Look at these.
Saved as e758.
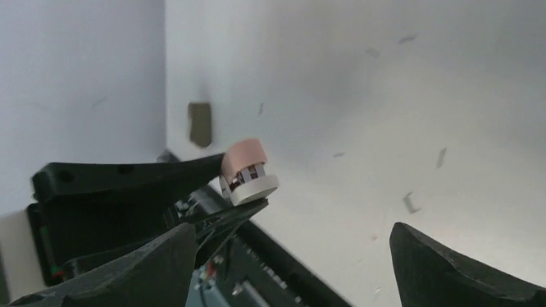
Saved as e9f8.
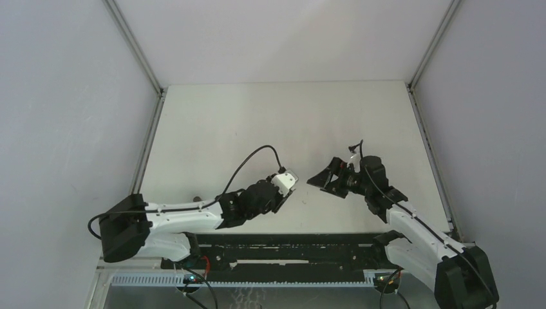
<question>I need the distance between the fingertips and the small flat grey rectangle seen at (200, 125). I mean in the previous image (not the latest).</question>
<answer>Around 15.9 in</answer>
